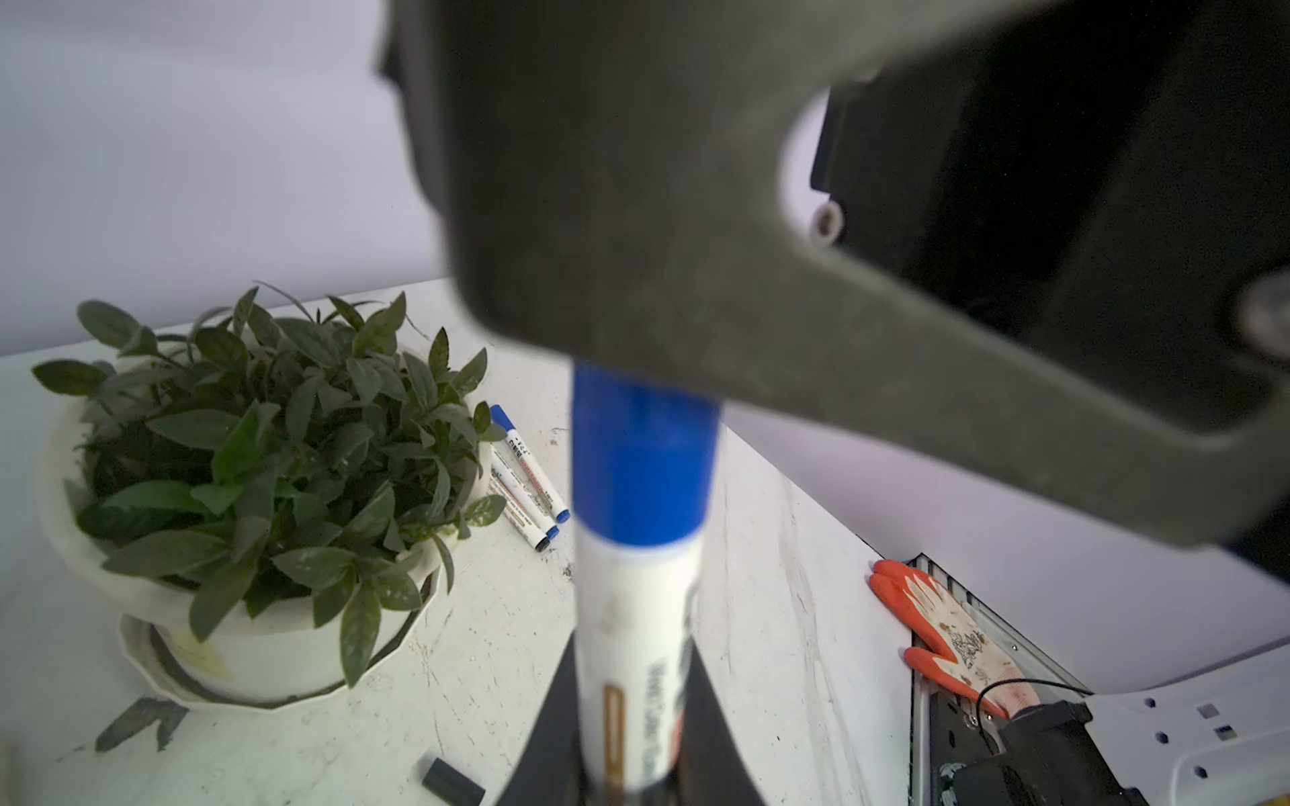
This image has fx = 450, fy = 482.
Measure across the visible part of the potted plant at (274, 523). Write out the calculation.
Real size ~ 19.0 cm
Opposite edges: (263, 309), (283, 697)
Size in pixels = sqrt((283 - 263)**2 + (697 - 309)**2) = 389 px
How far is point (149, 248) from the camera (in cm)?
35.4
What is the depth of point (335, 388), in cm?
18.1
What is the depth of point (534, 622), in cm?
34.7
